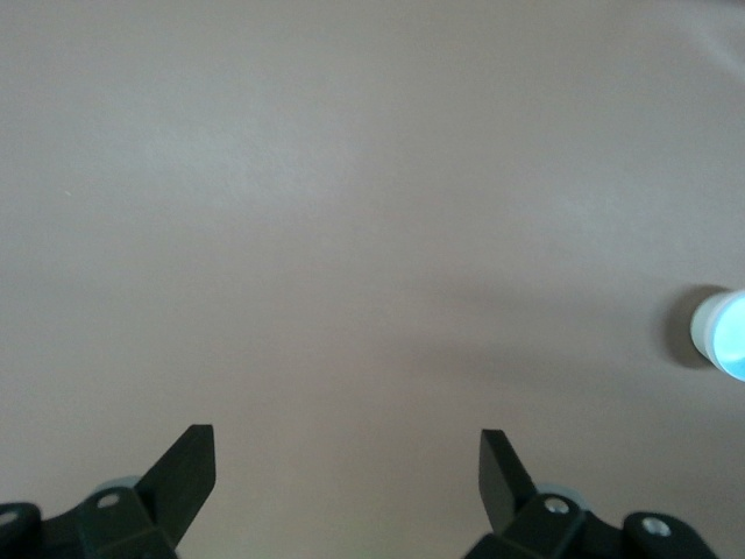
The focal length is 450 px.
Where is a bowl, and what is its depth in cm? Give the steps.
Position in the image: (724, 335)
Endpoints: (717, 294), (717, 368)
Span in the image = 368 − 294 = 74 px
True span ≈ 9.9 cm
Distance = focal length × true span ÷ span in the image = 450 × 9.9 ÷ 74 = 60.2 cm
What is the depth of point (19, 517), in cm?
9.8
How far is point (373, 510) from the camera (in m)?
0.649
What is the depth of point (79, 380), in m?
0.621
